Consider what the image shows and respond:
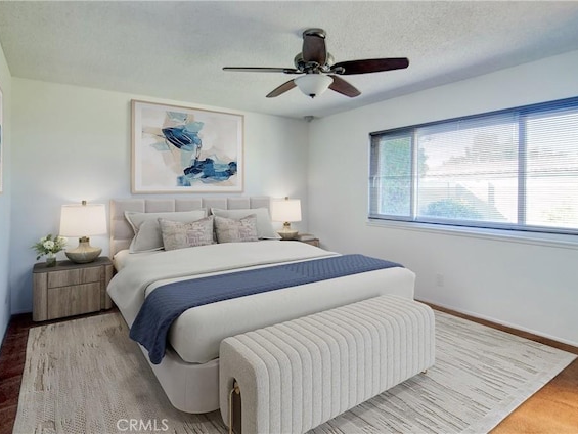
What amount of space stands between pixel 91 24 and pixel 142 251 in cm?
209

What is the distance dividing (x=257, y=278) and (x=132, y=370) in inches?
42.5

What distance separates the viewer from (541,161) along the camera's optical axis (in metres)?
3.09

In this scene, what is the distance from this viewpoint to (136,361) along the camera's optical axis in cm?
250

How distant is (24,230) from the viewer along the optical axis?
3436 millimetres

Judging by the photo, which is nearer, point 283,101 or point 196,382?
point 196,382

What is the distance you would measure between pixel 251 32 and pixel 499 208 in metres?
2.82

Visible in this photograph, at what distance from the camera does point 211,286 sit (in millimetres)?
2293

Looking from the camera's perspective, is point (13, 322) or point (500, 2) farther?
point (13, 322)

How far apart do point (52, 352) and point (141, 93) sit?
280 centimetres

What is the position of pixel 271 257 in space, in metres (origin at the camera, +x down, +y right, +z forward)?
(0.38, -0.17, 3.19)

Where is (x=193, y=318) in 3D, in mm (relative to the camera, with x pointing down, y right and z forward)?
(557, -522, 1857)

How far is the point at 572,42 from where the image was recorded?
270 cm

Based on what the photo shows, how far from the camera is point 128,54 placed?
2.83 m

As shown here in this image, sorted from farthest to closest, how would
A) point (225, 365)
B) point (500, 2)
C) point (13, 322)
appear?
1. point (13, 322)
2. point (500, 2)
3. point (225, 365)

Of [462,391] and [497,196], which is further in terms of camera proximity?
[497,196]

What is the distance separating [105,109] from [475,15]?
143 inches

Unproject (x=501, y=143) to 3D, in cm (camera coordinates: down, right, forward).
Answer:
(-71, 206, 337)

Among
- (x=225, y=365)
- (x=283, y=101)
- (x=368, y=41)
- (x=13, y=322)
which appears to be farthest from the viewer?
(x=283, y=101)

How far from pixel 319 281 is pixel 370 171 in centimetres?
253

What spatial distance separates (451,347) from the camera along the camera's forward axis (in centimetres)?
281

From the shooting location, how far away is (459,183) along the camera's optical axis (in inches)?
147

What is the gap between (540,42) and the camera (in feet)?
8.83
